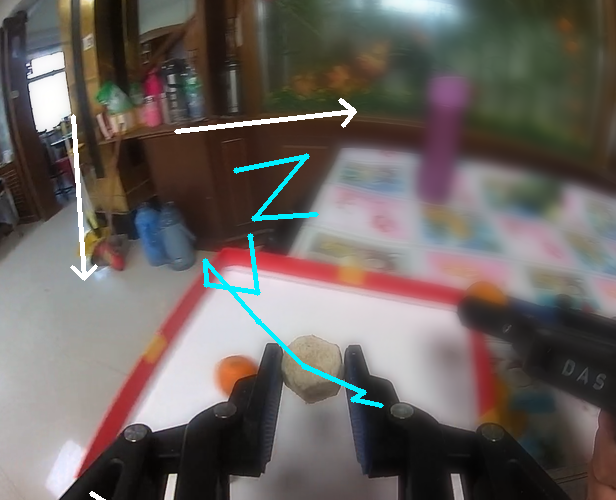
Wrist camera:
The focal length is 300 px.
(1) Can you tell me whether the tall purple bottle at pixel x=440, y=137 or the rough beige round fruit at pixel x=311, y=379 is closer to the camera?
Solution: The rough beige round fruit
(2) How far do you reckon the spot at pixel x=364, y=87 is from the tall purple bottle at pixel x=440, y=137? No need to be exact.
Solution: 100 cm
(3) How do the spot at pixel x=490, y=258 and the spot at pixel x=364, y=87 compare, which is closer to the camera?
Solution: The spot at pixel x=490, y=258
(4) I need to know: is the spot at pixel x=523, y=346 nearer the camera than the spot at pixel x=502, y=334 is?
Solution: Yep
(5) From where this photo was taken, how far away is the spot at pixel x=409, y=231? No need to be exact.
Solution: 42 cm
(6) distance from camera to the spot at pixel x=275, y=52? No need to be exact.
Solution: 126 cm
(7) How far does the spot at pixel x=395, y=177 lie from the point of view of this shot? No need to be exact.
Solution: 58 cm
